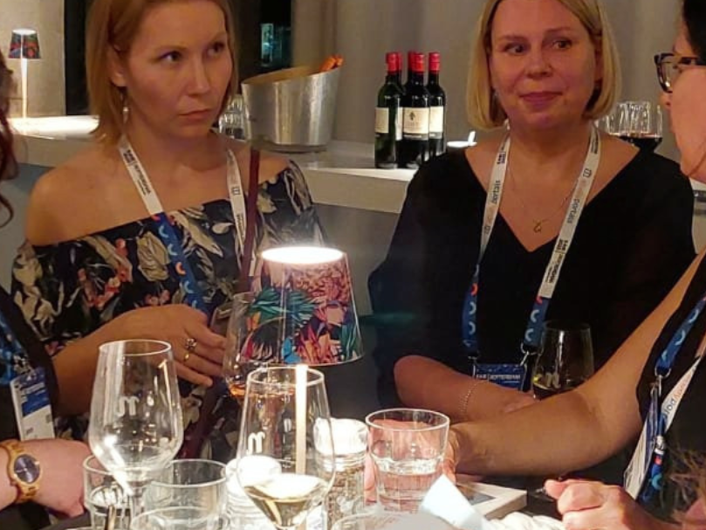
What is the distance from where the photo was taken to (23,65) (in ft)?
14.1

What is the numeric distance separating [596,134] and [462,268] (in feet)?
1.29

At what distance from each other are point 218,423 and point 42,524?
0.59m

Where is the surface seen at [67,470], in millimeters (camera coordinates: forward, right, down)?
(1670, -391, 281)

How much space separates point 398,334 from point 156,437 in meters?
1.23

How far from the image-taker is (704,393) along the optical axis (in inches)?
67.4

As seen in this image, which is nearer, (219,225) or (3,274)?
(219,225)

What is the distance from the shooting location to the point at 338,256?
158cm

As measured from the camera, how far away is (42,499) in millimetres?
1650

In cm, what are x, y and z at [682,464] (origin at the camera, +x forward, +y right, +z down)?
(174, 46, 28)

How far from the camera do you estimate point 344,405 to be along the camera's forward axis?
3507 mm

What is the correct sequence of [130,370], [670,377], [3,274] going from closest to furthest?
[130,370], [670,377], [3,274]

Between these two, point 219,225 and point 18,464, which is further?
point 219,225

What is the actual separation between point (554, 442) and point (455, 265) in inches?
27.0

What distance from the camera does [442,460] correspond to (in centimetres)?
158

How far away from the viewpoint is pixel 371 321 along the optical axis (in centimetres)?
280

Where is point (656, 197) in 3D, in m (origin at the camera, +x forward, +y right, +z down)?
(2.48, 0.61, -0.13)

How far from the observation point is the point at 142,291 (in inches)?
90.7

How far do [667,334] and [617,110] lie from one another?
1197mm

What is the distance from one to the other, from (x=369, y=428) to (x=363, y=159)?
6.84 ft

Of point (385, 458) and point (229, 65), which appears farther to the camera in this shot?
point (229, 65)

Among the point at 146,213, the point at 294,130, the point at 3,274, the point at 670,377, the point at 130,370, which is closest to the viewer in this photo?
the point at 130,370

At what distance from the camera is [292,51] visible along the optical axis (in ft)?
13.8
